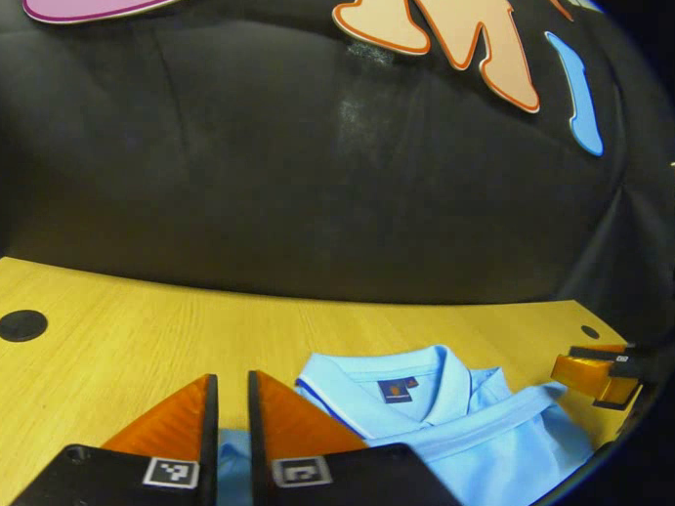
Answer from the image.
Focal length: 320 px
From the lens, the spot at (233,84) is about 24 cm away.
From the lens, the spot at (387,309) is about 40 cm away.
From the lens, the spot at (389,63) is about 27 cm away.
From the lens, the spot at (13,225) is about 21 cm away.
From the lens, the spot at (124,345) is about 21 cm away.
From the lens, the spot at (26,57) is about 13 cm away.
